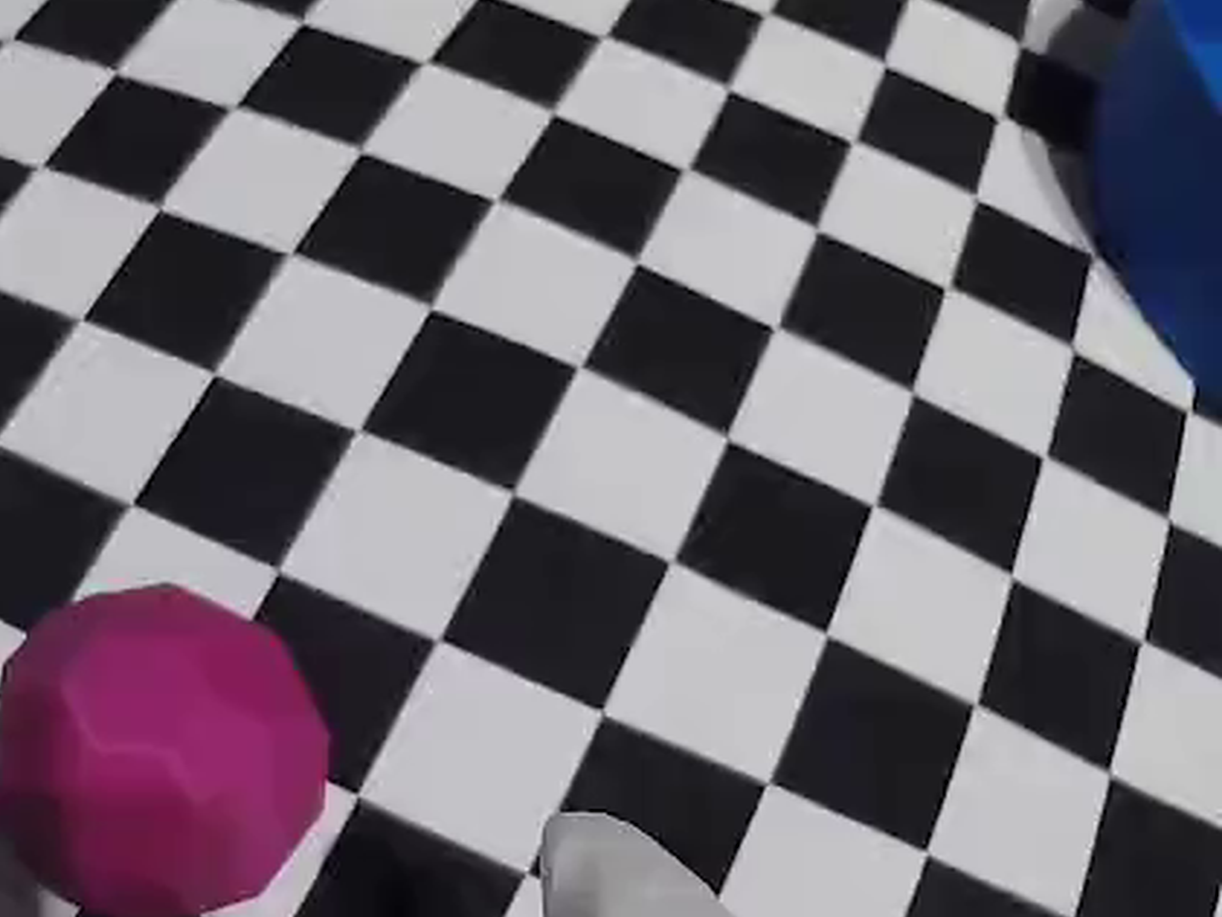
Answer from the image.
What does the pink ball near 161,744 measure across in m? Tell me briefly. Looks like 0.032 m.
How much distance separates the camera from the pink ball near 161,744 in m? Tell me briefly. Maybe 0.142 m.
